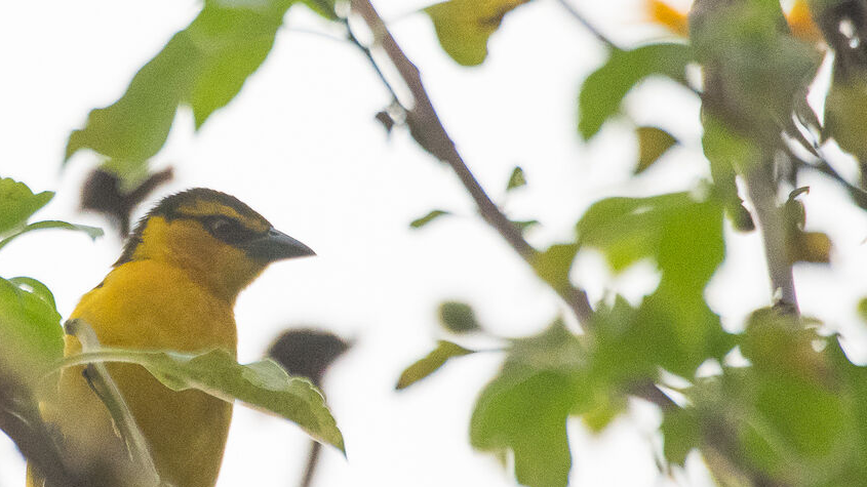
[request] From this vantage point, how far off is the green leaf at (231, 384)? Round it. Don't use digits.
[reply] thirty-six centimetres
